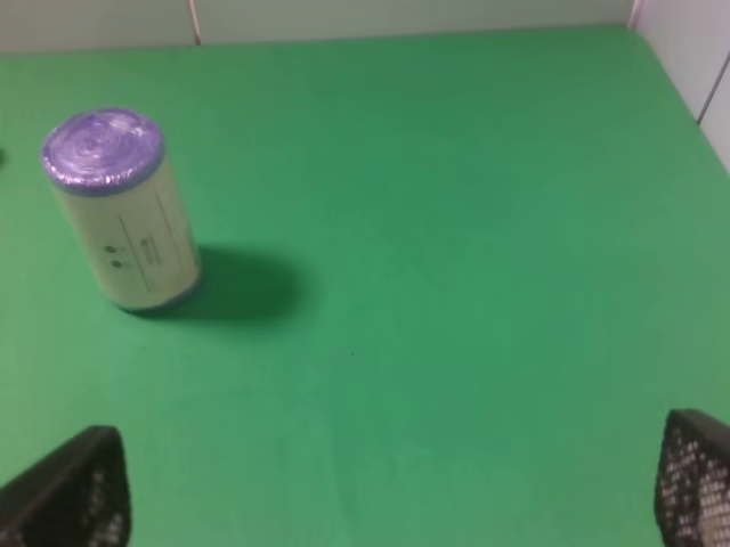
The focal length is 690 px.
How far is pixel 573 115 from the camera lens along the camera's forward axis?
1.908 ft

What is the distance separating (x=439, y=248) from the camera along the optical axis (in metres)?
0.484

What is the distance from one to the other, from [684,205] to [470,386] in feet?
0.762

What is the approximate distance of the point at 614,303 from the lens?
45.5 cm

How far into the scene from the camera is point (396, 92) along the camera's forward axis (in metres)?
0.598

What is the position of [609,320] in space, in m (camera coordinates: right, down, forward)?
(0.155, 0.030, 0.447)

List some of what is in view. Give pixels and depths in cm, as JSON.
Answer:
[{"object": "can", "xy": [122, 213], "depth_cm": 37.2}]

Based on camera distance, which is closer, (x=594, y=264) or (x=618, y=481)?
(x=618, y=481)

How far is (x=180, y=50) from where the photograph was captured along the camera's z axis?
24.85 inches

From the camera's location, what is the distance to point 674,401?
1.344 feet

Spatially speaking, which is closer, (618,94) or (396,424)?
(396,424)

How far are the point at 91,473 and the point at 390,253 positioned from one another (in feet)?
1.281

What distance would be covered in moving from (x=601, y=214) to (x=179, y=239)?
0.976 ft

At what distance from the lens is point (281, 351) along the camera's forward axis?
428mm

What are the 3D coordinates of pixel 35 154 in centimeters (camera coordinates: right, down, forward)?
(-25.6, -9.3, 54.2)

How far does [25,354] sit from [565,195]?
1.256 feet

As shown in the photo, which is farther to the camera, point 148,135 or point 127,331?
point 127,331

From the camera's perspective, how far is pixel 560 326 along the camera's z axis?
0.443 metres
